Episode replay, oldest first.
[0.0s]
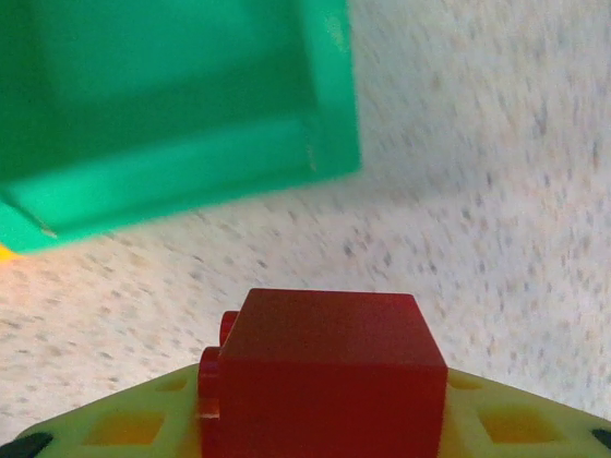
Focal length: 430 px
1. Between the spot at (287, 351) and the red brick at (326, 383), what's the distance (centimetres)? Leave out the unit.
0.9
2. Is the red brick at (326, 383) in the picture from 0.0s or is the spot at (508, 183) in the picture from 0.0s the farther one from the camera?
spot at (508, 183) in the picture from 0.0s
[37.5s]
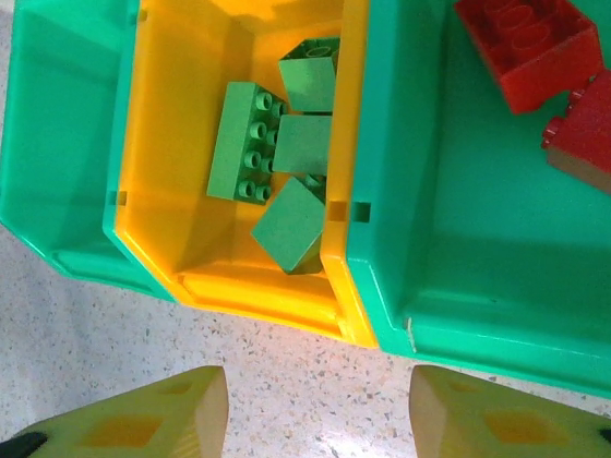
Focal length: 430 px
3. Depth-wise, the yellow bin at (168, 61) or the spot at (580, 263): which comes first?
spot at (580, 263)
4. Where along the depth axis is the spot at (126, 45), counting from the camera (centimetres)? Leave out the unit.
21.0
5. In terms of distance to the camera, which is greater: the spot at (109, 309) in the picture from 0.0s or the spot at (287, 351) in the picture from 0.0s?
spot at (109, 309) in the picture from 0.0s
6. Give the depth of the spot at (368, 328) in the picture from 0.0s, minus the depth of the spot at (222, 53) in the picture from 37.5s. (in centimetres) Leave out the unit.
-15.7
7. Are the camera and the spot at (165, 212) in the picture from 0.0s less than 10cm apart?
Nope.
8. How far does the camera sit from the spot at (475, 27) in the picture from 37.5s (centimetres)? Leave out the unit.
17.4
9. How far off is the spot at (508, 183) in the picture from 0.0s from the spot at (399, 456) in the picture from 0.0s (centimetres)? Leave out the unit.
12.4
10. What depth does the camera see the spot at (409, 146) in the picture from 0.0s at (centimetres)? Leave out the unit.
16.5
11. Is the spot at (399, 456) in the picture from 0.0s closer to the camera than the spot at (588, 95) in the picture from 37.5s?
Yep.
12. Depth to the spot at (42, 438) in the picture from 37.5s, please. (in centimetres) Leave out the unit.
6.2
